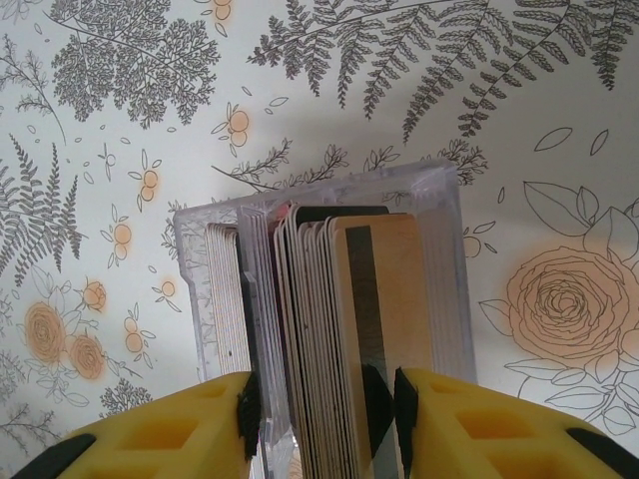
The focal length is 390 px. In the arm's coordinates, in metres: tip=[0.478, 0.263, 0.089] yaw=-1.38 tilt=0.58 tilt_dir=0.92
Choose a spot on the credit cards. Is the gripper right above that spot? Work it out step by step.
Credit cards: pixel (328, 298)
Going straight down, the gripper lands at: (327, 387)
Error right in the picture ≈ 0.002 m
Error up in the picture ≈ 0.022 m
Picture right, in the arm's axes = (cos(yaw), sin(yaw)) = (cos(-1.38), sin(-1.38)) = (0.190, -0.982)
Picture up, in the arm's axes = (-sin(yaw), cos(yaw)) = (0.982, 0.190)
Move = error right * picture right + error up * picture up = 0.002 * (0.190, -0.982) + 0.022 * (0.982, 0.190) = (0.022, 0.002) m
New position = tip + move = (0.478, 0.263) + (0.022, 0.002) = (0.500, 0.265) m
Length of the move = sqrt(0.022^2 + 0.002^2) = 0.022 m
Lined up (within 0.02 m)? 0.022 >= 0.02, so no
